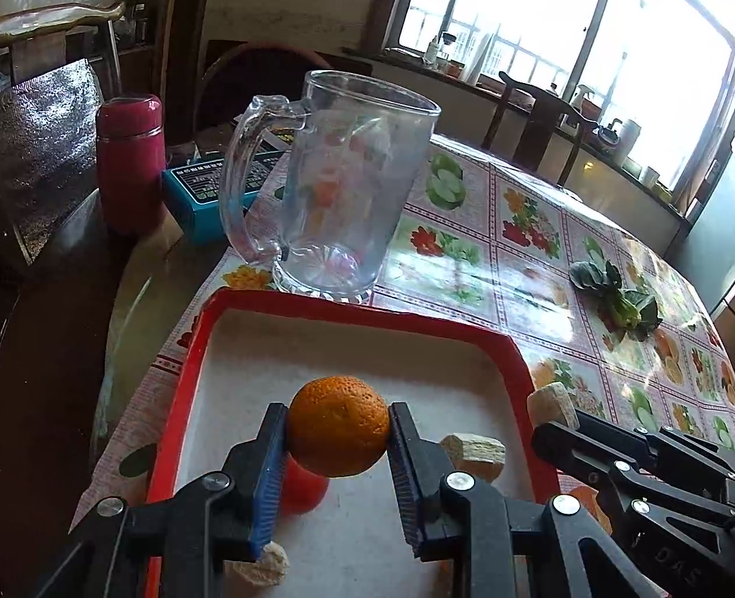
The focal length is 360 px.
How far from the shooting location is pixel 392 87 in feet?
0.654

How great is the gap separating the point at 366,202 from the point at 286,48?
1.544 metres

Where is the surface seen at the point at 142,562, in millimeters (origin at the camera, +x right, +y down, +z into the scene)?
(-50, 60, 53)

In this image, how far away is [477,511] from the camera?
66 millimetres

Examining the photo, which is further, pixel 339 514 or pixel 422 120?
pixel 422 120

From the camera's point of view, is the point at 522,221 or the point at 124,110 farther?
the point at 522,221

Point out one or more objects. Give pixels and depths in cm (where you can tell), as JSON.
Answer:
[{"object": "clear glass pitcher", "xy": [337, 187]}, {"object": "red tray", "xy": [354, 320], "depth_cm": 22.4}, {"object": "orange mandarin", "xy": [338, 425], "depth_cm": 10.0}, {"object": "blue box", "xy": [202, 194], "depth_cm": 25.7}, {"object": "red flask", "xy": [129, 162], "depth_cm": 24.6}]

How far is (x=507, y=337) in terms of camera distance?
0.237 meters

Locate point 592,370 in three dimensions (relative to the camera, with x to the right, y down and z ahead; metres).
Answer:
(0.219, 0.065, 0.293)

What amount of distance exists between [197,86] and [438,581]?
1.878 metres

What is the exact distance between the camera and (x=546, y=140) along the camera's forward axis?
1.239 m

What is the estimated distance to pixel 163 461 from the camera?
4.79 inches

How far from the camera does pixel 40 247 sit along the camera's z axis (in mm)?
372

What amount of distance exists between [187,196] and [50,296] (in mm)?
152

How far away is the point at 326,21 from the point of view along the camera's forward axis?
121.5 centimetres

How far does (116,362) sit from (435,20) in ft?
5.825

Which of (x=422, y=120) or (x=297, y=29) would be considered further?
(x=297, y=29)

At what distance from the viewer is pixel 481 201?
1.313ft
